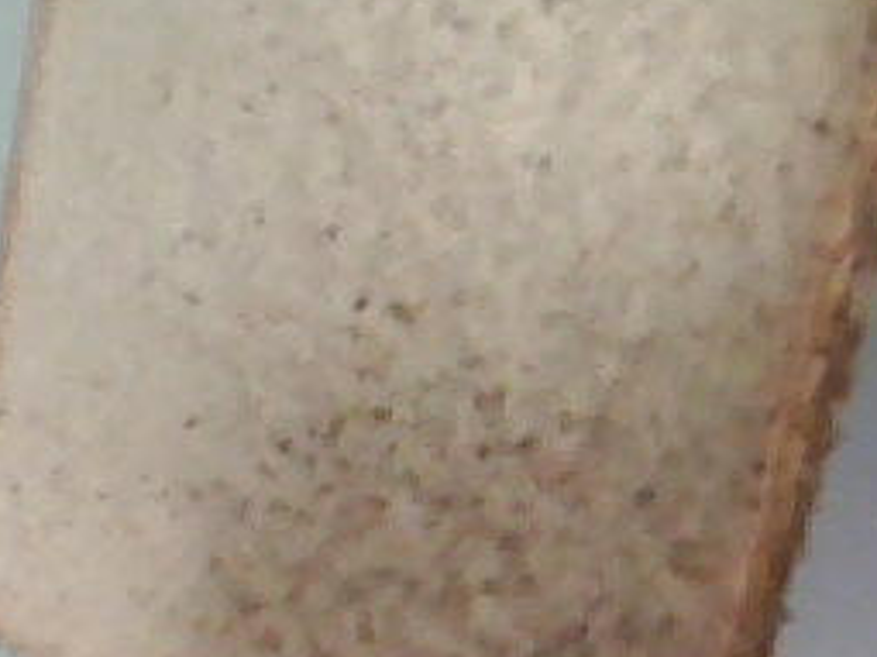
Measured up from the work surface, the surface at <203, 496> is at 34 mm.
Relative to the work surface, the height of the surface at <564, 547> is 38 mm.
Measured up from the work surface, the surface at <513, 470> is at 36 mm.
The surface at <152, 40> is 29 mm above the work surface.
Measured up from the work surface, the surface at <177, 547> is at 34 mm.
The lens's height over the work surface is 176 mm.
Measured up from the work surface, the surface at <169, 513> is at 33 mm.
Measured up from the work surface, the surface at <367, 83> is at 32 mm.
